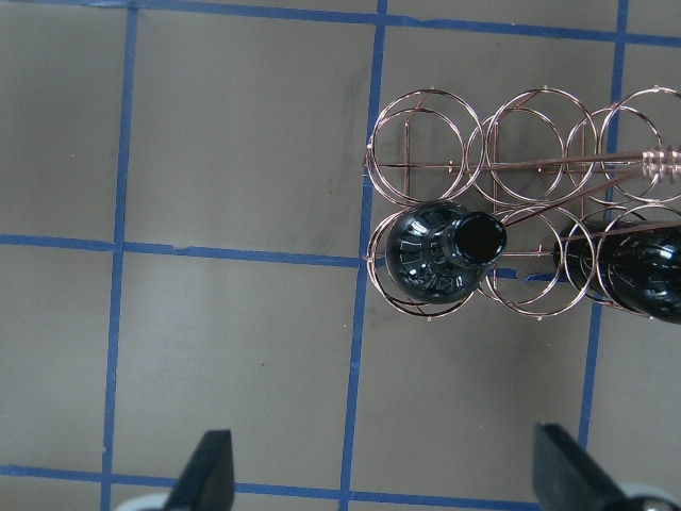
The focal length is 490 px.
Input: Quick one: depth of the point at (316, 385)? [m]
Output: 0.500 m from the camera.
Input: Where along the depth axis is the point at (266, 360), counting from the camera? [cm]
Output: It's roughly 49.8 cm from the lens.
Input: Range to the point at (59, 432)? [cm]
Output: The camera is 50.2 cm from the point at (59, 432).
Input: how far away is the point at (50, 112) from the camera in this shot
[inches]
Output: 19.1 in or so.
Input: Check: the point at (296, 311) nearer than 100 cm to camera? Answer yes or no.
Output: yes
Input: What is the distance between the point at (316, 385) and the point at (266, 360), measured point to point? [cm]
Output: Best guess: 5.7 cm.
